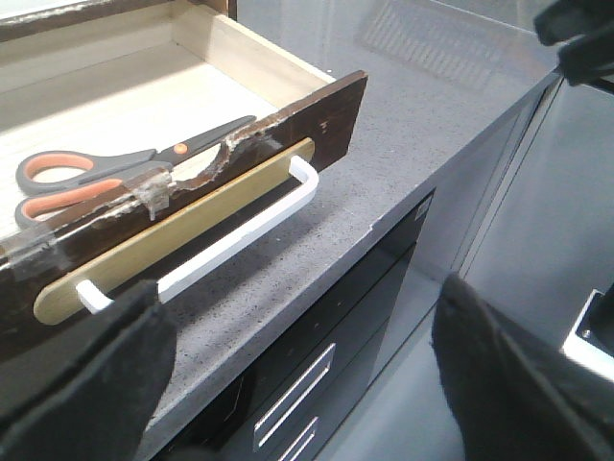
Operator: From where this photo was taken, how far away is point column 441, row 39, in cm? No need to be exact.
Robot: 84 cm.
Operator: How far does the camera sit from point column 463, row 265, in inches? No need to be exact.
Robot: 52 in.
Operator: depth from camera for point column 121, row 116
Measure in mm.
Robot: 380 mm.
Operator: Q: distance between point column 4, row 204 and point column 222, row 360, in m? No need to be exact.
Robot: 0.19 m.
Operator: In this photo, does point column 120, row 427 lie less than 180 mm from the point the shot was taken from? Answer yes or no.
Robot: Yes.
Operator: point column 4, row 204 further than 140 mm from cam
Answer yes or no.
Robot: Yes.
